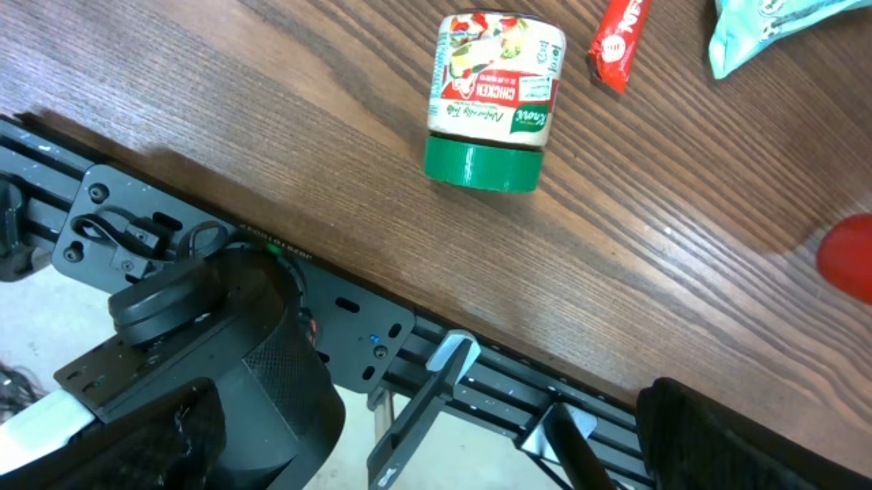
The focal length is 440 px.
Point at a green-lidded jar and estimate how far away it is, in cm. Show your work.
Location: (500, 48)
Edges: (430, 91), (552, 108)
Apparent size = sqrt((552 - 430)^2 + (108 - 91)^2) = 123 px
Physical size ≈ 6.3 cm
Distance = focal length * physical size / apparent size = 440 * 6.3 / 123 = 22.5 cm
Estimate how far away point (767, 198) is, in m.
0.33
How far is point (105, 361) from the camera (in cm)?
15.5
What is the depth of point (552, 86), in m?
0.22
